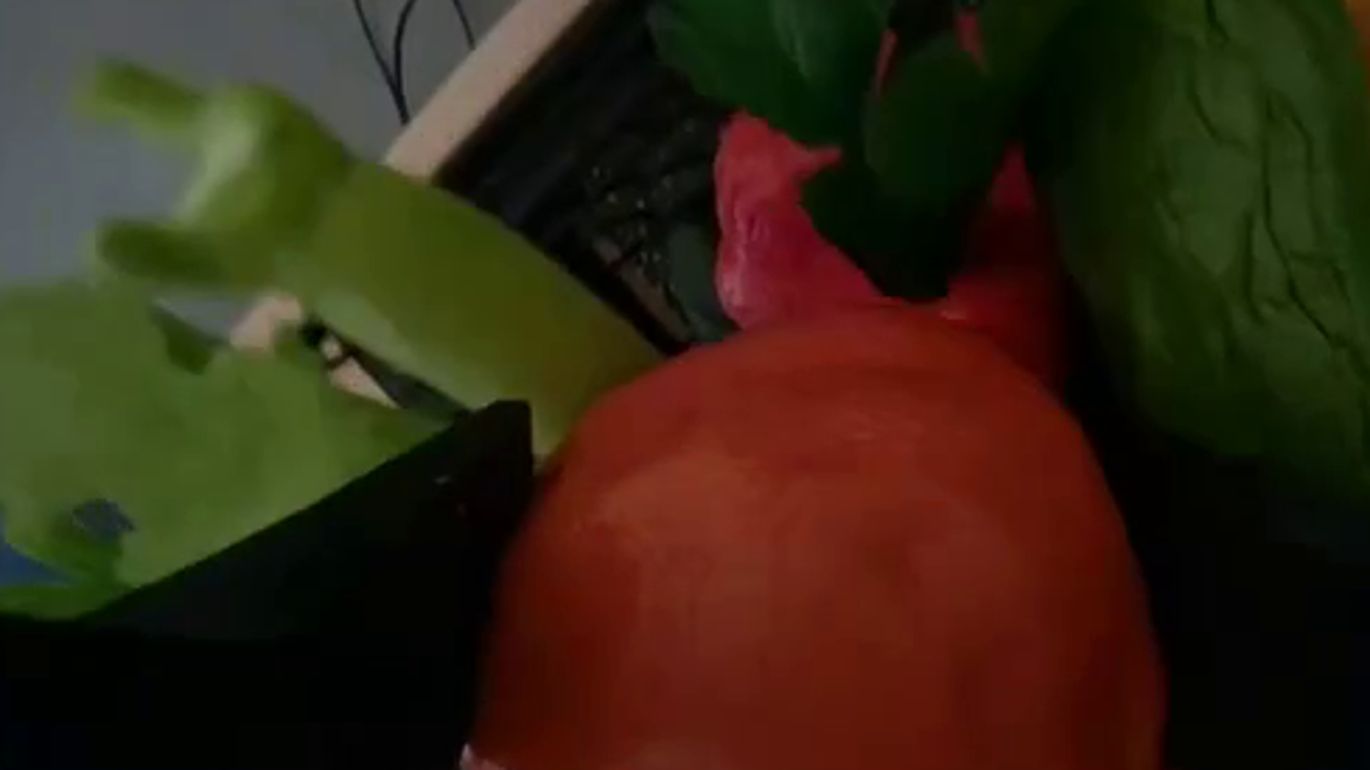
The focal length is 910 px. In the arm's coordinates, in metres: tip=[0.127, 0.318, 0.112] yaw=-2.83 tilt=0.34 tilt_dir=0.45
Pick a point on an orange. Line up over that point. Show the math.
Orange: at (825, 603)
Spot straight below the gripper: (812, 451)
Offset right in the picture ≈ 0.011 m
Offset up in the picture ≈ 0.010 m (measured parallel to the ground, though from here the point appears below the landing spot)
Picture right, in the arm's axes = (cos(yaw), sin(yaw)) = (cos(-2.83), sin(-2.83)) = (-0.952, -0.307)
Picture up, in the arm's axes = (-sin(yaw), cos(yaw)) = (0.307, -0.952)
Move = offset right * picture right + offset up * picture up = 0.011 * (-0.952, -0.307) + 0.010 * (0.307, -0.952) = (-0.007, -0.013) m
Target = tip + move = (0.127, 0.318) + (-0.007, -0.013) = (0.120, 0.305) m
Length of the move = sqrt((-0.007)^2 + (-0.013)^2) = 0.015 m
Lined up before moving (within 0.02 m)? 0.015 < 0.02, so yes
